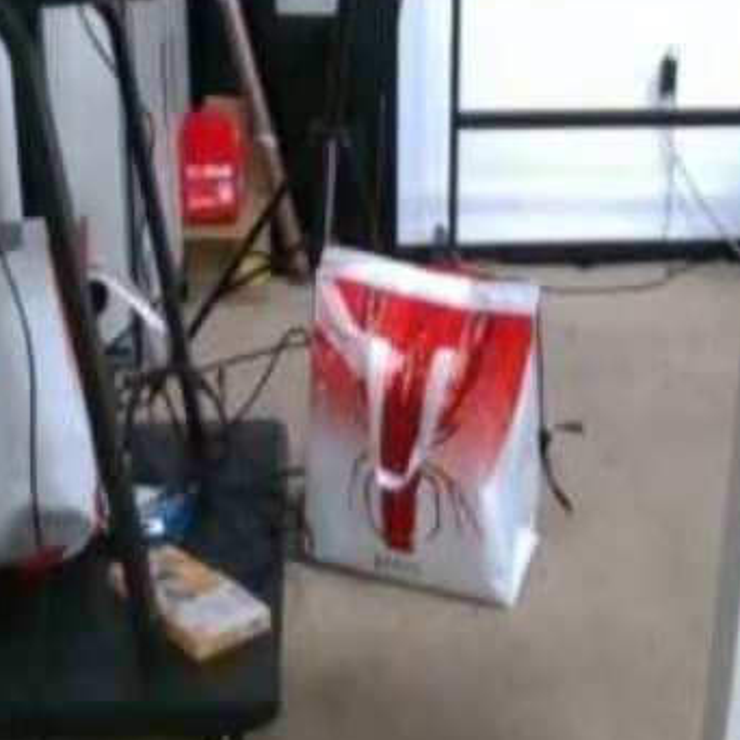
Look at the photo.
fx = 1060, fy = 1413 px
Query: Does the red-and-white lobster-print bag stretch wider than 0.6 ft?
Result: Yes.
